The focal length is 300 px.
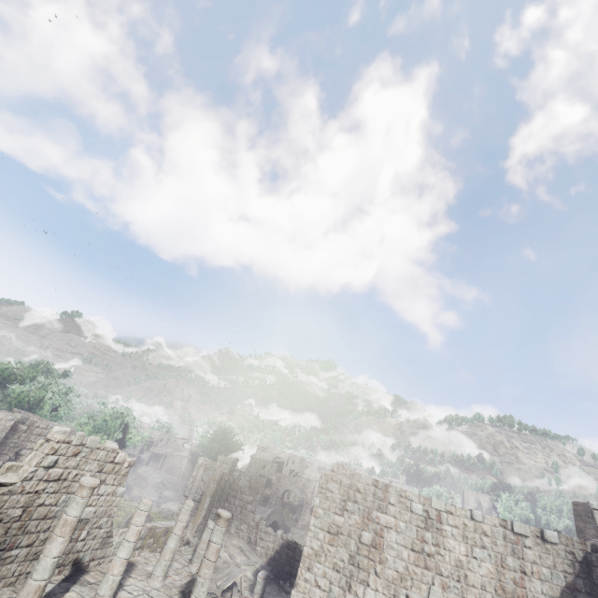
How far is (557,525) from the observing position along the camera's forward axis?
55312 millimetres

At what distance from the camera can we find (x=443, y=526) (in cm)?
1223

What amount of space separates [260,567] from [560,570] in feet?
53.4

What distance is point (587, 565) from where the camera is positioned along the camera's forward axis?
10.9 metres

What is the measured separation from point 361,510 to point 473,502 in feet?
267

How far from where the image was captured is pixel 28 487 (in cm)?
1038

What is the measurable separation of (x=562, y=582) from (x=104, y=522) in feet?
60.6

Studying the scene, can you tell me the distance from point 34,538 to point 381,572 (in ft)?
42.7

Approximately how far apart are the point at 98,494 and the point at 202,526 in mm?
11441

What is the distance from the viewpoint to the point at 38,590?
844 cm

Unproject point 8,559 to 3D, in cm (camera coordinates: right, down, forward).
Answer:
(-976, 876, 1006)

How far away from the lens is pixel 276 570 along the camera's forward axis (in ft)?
65.6

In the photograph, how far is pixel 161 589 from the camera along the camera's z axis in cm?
1357

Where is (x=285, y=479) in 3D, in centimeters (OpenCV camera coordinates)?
(-264, 3528, 5834)

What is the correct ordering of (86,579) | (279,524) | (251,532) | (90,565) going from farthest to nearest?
(279,524), (251,532), (90,565), (86,579)

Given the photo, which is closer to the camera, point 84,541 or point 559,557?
point 559,557

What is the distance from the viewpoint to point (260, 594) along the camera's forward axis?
50.9ft

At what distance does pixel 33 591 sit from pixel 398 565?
477 inches

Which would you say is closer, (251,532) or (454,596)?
(454,596)

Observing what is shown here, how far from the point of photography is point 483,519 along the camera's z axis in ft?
39.7

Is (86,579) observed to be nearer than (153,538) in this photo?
Yes

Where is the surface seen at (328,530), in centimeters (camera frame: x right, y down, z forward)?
(124, 971, 1255)

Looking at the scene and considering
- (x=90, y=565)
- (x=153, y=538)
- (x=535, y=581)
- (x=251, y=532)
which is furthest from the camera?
(x=251, y=532)
